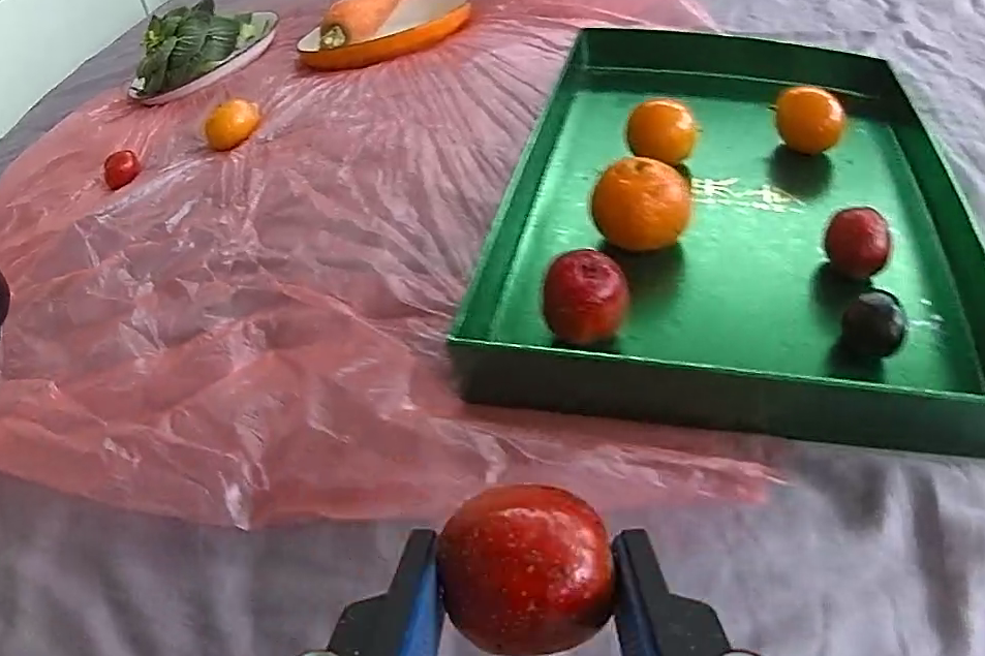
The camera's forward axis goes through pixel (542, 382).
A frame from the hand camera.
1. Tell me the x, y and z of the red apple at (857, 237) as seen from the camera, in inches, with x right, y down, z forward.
[5.6, -2.5, 9.5]
